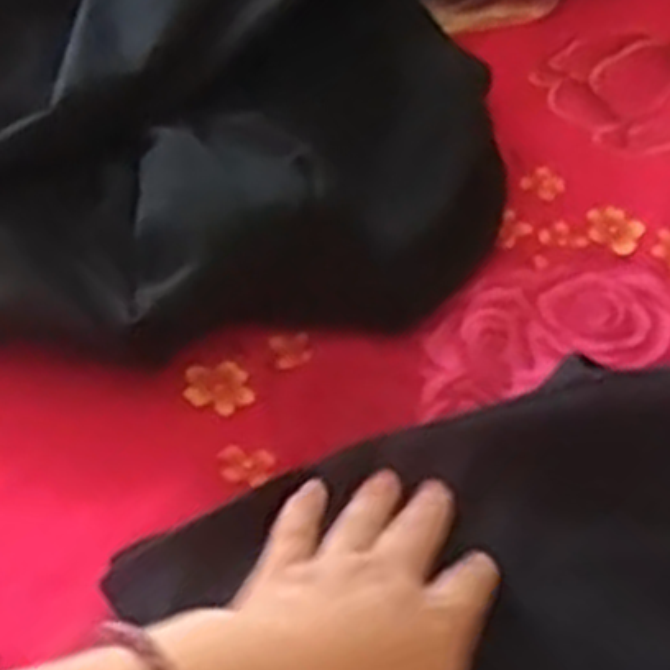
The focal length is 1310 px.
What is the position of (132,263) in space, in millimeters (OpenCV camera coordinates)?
(-89, -31, 569)

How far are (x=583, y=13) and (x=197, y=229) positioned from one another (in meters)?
0.355

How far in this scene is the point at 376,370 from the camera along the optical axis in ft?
2.051

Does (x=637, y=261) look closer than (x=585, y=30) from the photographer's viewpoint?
Yes

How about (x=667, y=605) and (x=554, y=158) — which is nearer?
(x=667, y=605)

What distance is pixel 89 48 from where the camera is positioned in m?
0.655

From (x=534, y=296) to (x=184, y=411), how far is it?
195 mm

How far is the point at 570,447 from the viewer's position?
57.0 cm

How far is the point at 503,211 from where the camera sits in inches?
27.06

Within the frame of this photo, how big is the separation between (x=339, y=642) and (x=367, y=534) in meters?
0.103

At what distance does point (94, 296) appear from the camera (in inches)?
22.40

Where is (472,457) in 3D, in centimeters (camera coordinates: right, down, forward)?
(5.8, 5.1, 56.6)

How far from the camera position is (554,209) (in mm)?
706

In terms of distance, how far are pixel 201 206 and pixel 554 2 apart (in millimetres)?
358

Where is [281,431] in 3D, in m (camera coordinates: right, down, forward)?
(-0.024, 0.042, 0.590)

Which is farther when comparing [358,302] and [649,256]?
[649,256]

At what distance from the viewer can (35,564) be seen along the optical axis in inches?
20.58

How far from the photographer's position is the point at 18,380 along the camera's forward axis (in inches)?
22.22

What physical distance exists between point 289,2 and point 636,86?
0.726 feet

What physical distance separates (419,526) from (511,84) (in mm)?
328

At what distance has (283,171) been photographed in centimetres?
62.8

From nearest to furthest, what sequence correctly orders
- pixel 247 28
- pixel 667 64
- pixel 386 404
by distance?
pixel 386 404 < pixel 247 28 < pixel 667 64

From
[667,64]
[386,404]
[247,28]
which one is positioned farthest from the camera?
[667,64]
